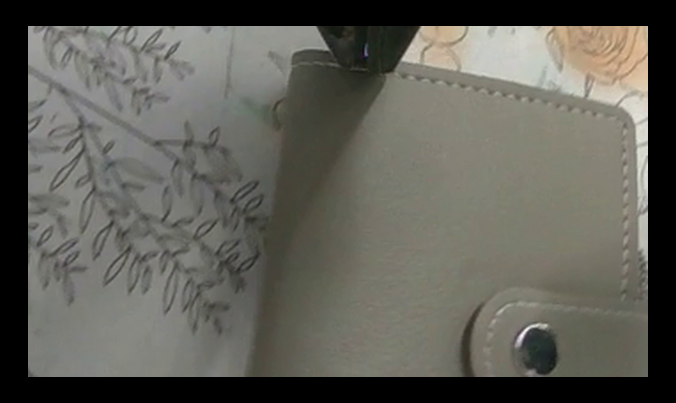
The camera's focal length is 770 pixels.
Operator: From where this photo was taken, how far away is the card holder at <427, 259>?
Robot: 14.2 centimetres
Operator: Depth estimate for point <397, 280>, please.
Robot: 14.1 centimetres
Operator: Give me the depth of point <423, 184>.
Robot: 14.5 centimetres
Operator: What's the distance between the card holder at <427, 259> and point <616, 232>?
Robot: 3.9 centimetres
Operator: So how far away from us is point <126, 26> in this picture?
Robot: 15.1 centimetres
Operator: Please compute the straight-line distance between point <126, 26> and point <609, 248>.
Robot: 10.4 centimetres
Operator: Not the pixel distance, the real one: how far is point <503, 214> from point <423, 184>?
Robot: 1.6 centimetres
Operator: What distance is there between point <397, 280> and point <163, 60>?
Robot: 6.3 centimetres
